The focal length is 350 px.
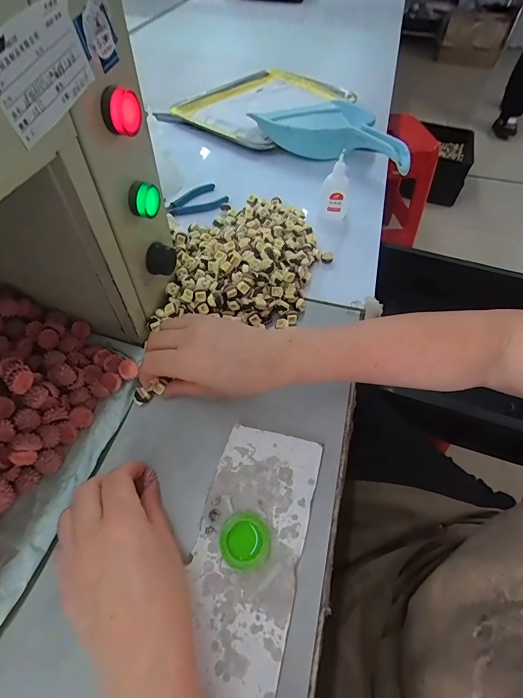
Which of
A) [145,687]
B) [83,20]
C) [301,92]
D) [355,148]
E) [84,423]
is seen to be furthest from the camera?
[301,92]

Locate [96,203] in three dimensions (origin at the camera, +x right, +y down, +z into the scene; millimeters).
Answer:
(-122, -107, 260)

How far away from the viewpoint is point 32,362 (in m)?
0.333

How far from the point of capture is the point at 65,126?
8.57 inches

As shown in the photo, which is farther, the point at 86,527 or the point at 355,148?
the point at 355,148

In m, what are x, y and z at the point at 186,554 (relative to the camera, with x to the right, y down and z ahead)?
(-0.058, 0.159, 0.273)

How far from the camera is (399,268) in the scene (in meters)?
0.857

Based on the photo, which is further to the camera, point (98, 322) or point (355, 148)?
point (355, 148)

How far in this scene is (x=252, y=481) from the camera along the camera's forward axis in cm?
30.2

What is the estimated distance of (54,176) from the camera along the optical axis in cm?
23.0

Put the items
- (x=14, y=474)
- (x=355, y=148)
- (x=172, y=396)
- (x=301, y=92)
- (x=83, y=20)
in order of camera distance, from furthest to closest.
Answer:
(x=301, y=92) → (x=355, y=148) → (x=172, y=396) → (x=14, y=474) → (x=83, y=20)

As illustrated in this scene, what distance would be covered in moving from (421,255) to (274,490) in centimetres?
71.5

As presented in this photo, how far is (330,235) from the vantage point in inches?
19.54

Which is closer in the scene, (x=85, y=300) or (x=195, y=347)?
(x=195, y=347)

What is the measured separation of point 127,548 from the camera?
0.718 feet

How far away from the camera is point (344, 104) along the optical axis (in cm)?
67.3

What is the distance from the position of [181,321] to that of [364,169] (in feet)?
1.546

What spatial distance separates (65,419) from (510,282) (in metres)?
0.930

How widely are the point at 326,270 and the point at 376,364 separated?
8.02 inches

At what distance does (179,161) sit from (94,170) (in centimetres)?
51.6

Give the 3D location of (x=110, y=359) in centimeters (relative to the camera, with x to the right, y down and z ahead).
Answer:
(-14.9, 1.0, 34.7)

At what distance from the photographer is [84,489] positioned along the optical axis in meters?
0.260

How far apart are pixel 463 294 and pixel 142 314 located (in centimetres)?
80.9
